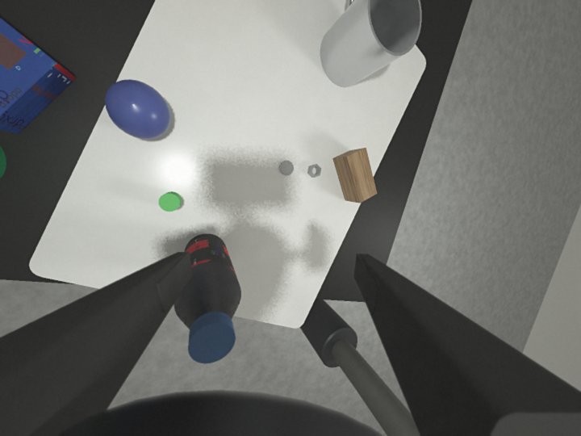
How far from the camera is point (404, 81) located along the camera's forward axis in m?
0.390

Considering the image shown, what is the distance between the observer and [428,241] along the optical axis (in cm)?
169.6

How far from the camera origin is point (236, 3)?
26.5cm

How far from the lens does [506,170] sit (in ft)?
6.418

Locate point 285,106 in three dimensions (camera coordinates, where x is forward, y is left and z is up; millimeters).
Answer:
(313, 8, 167)

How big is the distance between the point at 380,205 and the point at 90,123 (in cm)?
45.5

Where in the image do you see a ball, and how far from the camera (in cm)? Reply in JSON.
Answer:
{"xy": [137, 109], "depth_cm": 20.3}

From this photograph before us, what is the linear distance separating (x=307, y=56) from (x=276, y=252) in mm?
306

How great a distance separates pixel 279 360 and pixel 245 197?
138.3 centimetres

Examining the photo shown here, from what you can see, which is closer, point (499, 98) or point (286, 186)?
point (286, 186)

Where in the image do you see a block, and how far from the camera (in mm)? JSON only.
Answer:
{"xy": [355, 175], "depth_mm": 336}

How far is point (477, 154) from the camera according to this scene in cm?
173.8

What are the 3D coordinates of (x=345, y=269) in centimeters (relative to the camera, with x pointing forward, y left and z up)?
(41.8, -11.1, -10.3)

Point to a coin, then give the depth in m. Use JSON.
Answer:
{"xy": [286, 168], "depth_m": 0.329}

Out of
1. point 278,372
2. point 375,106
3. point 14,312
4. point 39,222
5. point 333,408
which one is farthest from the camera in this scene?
point 333,408

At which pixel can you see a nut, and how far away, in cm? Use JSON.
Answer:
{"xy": [317, 172], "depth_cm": 34.7}

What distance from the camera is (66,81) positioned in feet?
0.706

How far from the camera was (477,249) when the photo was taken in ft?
6.593

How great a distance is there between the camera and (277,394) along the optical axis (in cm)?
137.6

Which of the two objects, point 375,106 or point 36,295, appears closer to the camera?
point 375,106

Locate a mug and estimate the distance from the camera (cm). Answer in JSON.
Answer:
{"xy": [360, 44], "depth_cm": 25.5}

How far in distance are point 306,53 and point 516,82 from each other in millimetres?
2554

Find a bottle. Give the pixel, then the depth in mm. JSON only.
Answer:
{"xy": [209, 299], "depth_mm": 162}
